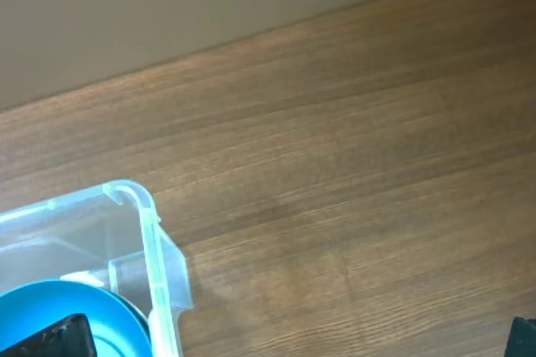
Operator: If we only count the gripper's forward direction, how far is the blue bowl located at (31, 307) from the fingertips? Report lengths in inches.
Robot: 8.5 in
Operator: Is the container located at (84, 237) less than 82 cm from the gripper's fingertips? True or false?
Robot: true
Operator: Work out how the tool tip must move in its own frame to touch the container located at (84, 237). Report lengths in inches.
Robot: left by 7.7 in; down by 5.1 in; forward by 9.5 in
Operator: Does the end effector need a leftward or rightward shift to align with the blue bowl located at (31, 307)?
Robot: left
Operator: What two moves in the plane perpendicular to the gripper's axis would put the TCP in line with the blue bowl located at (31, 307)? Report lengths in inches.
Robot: left by 9.6 in; down by 7.2 in
